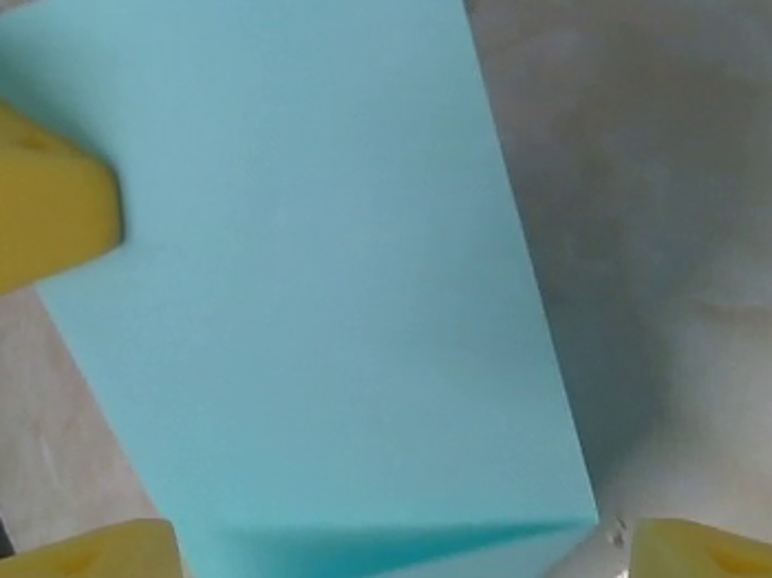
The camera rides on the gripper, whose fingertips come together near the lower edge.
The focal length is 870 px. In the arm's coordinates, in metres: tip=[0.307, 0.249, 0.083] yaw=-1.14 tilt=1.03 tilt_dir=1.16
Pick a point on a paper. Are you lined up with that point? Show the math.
Paper: at (309, 345)
Spot straight below the gripper: (740, 522)
Error right in the image ≈ -0.038 m
Error up in the image ≈ 0.028 m
Image right, in the arm's axes = (cos(yaw), sin(yaw)) = (cos(-1.14), sin(-1.14)) = (0.418, -0.909)
Image up, in the arm's axes = (-sin(yaw), cos(yaw)) = (0.909, 0.418)
Move = error right × image right + error up × image up = -0.038 × (0.418, -0.909) + 0.028 × (0.909, 0.418) = (0.010, 0.046) m
Goal = tip + move = (0.307, 0.249) + (0.010, 0.046) = (0.317, 0.295) m
Distance to move = √(0.010² + 0.046²) = 0.047 m
Lined up (within 0.02 m)? 0.047 ≥ 0.02, so no
